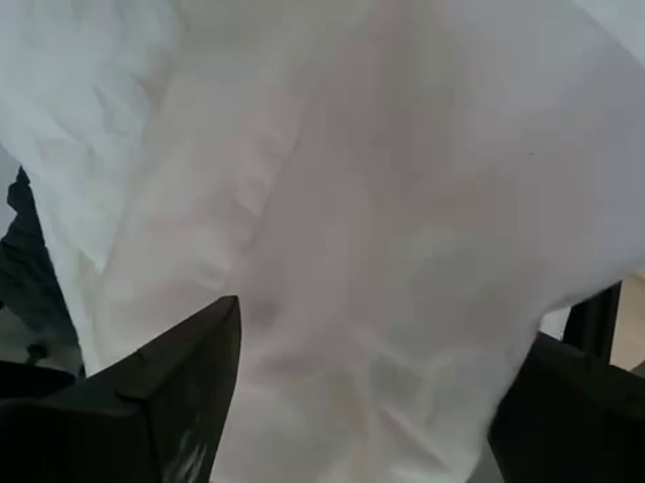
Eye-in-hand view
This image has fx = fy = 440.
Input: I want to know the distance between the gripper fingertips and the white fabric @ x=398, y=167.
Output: about 40 millimeters
